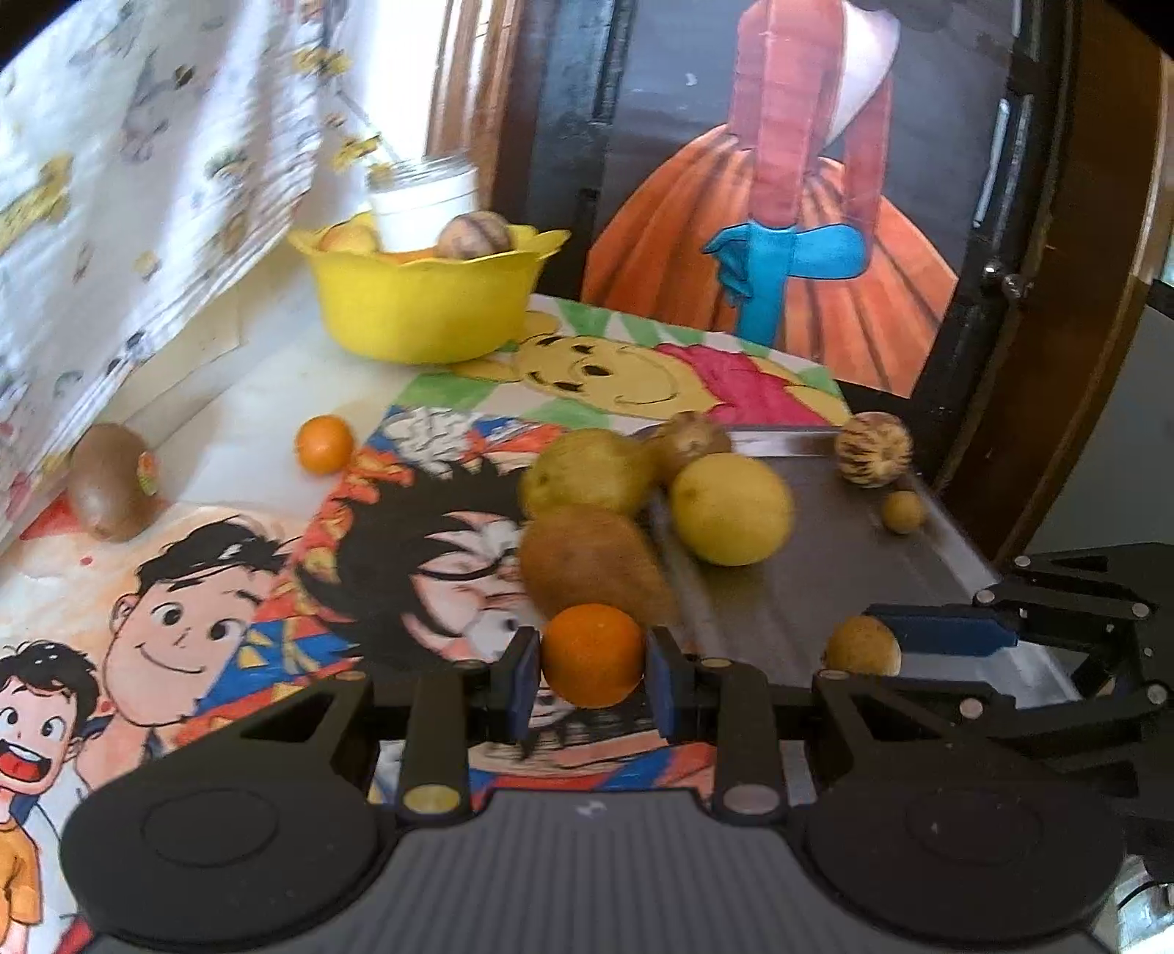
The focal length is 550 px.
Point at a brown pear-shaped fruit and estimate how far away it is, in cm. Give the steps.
Position in the image: (580, 555)
Opposite edges: (519, 557), (660, 570)
Size in the image = sqrt((660 - 519)**2 + (570 - 557)**2) = 142 px
Actual size ~ 5.4 cm
Distance from the camera = focal length * actual size / size in the image = 550 * 5.4 / 142 = 20.9 cm
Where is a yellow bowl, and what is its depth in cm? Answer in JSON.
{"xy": [409, 310], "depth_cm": 33.7}
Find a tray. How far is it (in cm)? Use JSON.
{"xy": [772, 614], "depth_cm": 24.5}
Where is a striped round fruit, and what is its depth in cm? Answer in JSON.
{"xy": [874, 445], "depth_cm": 31.2}
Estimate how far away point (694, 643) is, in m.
0.215
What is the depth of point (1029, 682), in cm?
21.1
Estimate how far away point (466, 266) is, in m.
0.318
